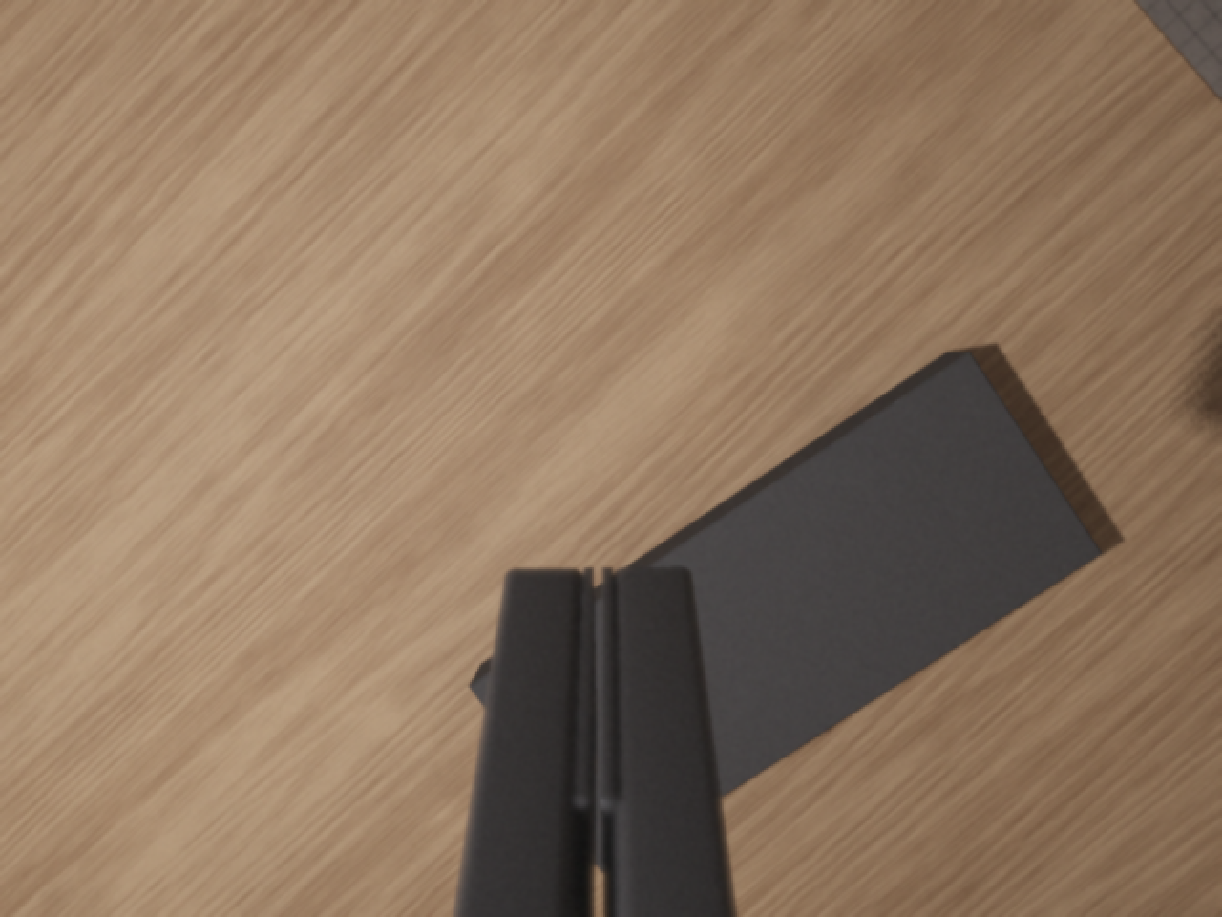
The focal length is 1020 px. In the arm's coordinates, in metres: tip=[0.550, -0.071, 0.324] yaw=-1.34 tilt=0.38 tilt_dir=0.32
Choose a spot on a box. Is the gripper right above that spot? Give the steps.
Box: at (862, 564)
Spot straight below the gripper: (631, 434)
Offset right in the picture ~ 0.081 m
Offset up in the picture ~ -0.044 m
Picture right, in the arm's axes = (cos(yaw), sin(yaw)) = (cos(-1.34), sin(-1.34)) = (0.229, -0.973)
Picture up, in the arm's axes = (-sin(yaw), cos(yaw)) = (0.973, 0.229)
Move = offset right * picture right + offset up * picture up = 0.081 * (0.229, -0.973) + (-0.044) * (0.973, 0.229) = (-0.024, -0.089) m
Target = tip + move = (0.550, -0.071) + (-0.024, -0.089) = (0.526, -0.160) m
Distance to move = sqrt((-0.024)**2 + (-0.089)**2) = 0.092 m
Lined up (within 0.02 m)? 0.092 >= 0.02, so no
